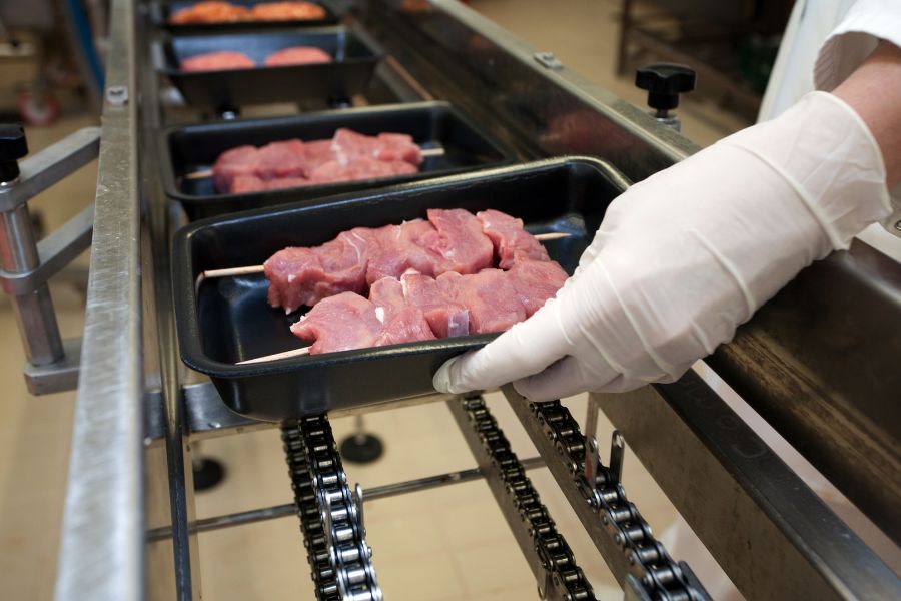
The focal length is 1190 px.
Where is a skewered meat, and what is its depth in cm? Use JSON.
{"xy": [385, 256], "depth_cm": 61.2}
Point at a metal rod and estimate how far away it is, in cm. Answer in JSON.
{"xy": [369, 496], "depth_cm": 66.8}
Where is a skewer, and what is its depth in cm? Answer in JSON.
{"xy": [260, 267], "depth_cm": 61.1}
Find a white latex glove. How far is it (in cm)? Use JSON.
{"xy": [691, 256], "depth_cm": 48.5}
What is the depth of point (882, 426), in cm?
47.6
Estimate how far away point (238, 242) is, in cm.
61.5
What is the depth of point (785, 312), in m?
0.51
